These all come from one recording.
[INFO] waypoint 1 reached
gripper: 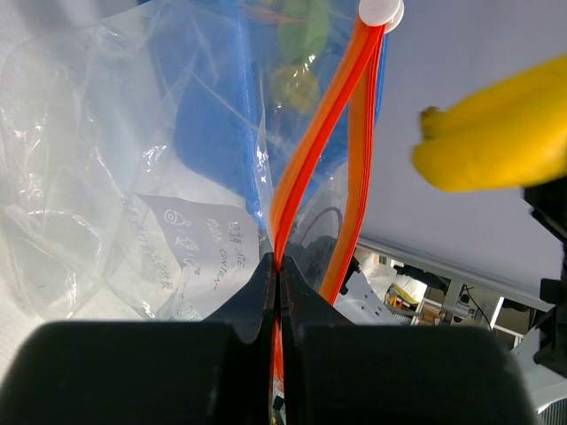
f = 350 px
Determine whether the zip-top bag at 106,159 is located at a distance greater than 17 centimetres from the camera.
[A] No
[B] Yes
[B] Yes

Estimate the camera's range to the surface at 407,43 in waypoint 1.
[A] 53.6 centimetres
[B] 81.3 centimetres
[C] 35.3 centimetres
[A] 53.6 centimetres

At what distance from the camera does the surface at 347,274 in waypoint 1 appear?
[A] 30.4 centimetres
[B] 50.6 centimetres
[B] 50.6 centimetres

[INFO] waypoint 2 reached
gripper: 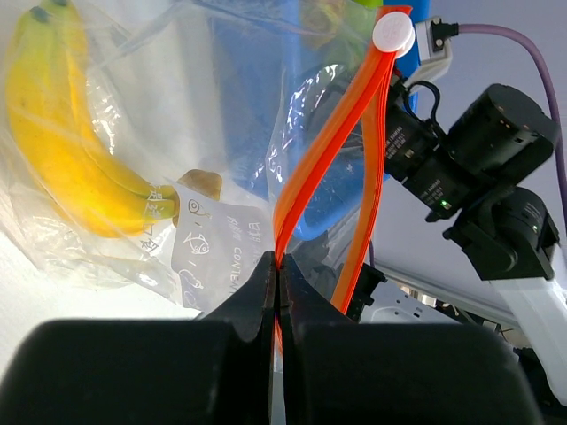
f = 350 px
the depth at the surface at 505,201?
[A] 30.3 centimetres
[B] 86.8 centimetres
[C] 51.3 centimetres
[A] 30.3 centimetres

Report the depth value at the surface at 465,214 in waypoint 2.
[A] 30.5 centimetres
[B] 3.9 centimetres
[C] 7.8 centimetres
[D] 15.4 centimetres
[A] 30.5 centimetres

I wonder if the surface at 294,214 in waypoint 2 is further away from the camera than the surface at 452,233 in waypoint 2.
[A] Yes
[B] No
[B] No

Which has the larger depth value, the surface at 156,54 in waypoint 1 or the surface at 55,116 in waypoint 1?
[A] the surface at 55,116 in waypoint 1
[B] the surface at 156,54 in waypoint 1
[B] the surface at 156,54 in waypoint 1

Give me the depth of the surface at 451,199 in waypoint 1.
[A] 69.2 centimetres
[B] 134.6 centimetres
[A] 69.2 centimetres

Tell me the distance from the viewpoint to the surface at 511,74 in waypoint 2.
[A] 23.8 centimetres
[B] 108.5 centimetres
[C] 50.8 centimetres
[C] 50.8 centimetres

